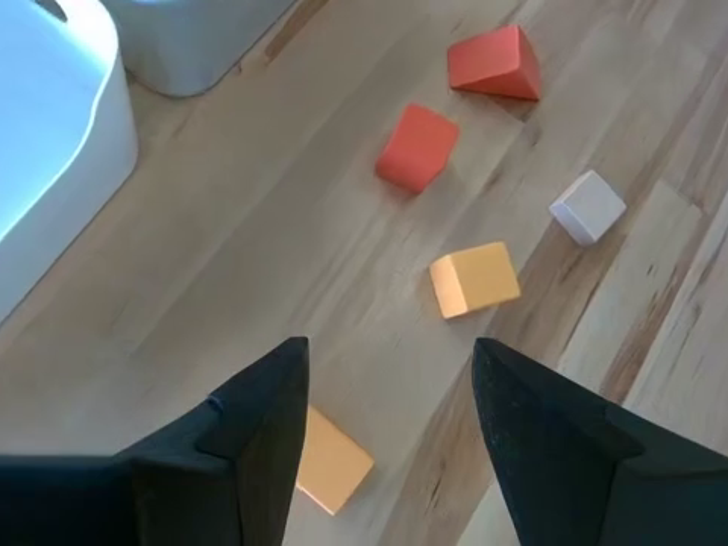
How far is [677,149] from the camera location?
1.049 ft

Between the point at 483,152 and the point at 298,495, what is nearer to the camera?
the point at 298,495

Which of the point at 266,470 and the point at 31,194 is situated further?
the point at 31,194

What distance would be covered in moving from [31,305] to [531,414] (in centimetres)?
22.5

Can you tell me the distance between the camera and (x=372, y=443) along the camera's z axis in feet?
0.785

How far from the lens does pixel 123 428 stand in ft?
0.708

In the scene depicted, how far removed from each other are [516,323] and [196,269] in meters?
0.171

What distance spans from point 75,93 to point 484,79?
0.711 ft

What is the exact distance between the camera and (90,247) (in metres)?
0.228

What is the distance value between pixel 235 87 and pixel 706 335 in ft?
1.008

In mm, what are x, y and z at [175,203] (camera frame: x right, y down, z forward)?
(-94, -34, 242)

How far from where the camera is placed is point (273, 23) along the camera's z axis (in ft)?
0.895

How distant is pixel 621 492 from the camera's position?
0.058m

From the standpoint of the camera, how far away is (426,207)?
0.273 m

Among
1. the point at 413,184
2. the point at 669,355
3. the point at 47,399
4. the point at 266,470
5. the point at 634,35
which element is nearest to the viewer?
the point at 266,470

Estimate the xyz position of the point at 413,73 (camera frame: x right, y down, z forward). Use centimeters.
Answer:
(2.9, -11.7, 28.8)

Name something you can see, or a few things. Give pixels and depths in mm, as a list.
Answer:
- orange block (326, 458): 219 mm
- small pale cube (587, 205): 278 mm

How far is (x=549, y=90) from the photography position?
30.7 centimetres
